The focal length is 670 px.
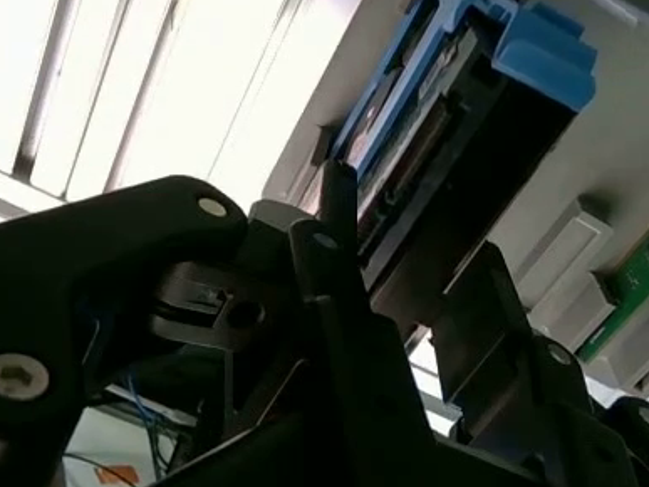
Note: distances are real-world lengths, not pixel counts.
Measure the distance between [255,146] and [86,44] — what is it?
0.258ft

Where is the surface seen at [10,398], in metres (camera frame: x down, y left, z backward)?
(0.015, 0.031, -0.065)

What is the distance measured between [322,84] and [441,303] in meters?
0.143

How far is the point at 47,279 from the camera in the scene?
0.266 ft

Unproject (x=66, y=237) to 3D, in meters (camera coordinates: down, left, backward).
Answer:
(-0.001, 0.034, -0.089)

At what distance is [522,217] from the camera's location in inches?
11.13

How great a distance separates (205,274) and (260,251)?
13mm

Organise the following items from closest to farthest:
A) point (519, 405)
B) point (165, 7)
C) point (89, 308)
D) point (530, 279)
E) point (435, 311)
point (89, 308) < point (519, 405) < point (435, 311) < point (165, 7) < point (530, 279)

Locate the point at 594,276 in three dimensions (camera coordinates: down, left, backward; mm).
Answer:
(15, -121, -290)

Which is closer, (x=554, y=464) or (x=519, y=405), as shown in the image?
(x=554, y=464)

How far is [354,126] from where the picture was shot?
0.240m

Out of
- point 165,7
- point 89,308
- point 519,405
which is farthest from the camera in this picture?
point 165,7

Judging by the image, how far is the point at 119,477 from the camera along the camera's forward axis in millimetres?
1412

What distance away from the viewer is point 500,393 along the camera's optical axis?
4.76 inches

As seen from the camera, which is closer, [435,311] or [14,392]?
[14,392]

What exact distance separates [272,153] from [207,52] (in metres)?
0.048

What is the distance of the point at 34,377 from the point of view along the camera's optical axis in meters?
0.068

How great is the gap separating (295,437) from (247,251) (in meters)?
0.041

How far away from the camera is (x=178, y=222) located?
4.02 inches

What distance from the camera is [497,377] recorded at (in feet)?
0.409

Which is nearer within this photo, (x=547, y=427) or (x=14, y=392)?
(x=14, y=392)

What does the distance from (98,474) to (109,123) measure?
1.308 m

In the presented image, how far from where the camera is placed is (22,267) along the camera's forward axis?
8.1 centimetres
